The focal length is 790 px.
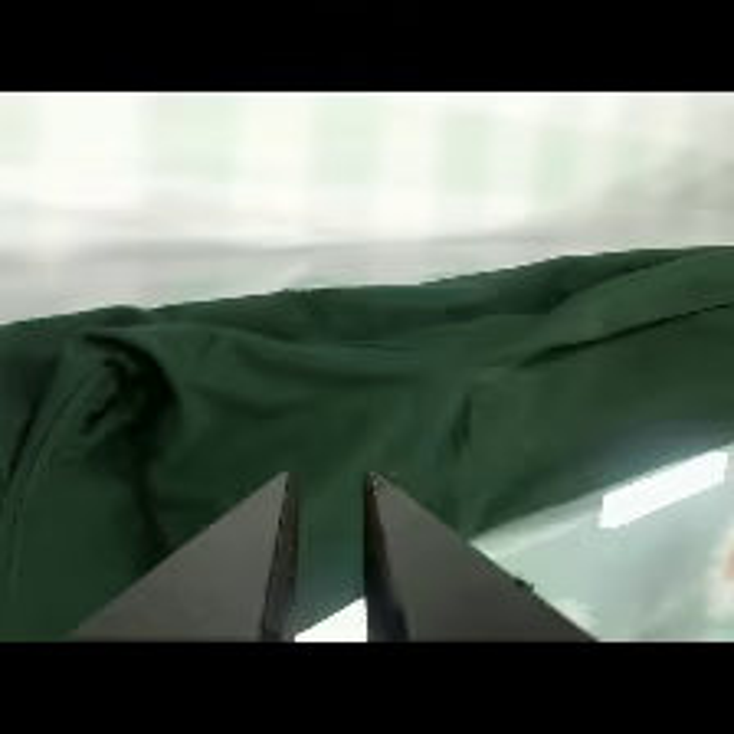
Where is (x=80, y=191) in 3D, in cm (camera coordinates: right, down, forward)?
(-8.8, -6.3, 26.4)

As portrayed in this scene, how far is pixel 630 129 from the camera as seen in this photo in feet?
1.428

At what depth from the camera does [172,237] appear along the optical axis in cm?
28.8

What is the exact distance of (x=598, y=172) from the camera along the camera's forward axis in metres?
0.428

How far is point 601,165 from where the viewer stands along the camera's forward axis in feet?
1.405

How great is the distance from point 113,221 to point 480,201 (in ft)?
0.602

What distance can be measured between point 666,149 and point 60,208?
0.355 m

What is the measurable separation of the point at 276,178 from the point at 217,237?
3.5 centimetres

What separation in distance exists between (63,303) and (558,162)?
0.263 meters

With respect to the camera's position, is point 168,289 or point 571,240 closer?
point 168,289

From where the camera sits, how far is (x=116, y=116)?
0.266 m

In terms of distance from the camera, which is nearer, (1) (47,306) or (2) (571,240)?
(1) (47,306)

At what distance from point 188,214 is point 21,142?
6.2cm

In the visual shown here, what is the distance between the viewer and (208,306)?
292 mm

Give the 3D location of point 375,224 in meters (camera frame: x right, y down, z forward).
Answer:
(0.015, -0.068, 0.344)

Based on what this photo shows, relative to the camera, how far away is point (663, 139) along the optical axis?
0.455m

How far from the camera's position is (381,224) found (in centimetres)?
34.6

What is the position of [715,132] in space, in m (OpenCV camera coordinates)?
(0.230, -0.153, 0.485)

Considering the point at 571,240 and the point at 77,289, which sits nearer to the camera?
the point at 77,289

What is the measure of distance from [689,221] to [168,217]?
0.352m

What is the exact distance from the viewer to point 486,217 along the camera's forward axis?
0.385m
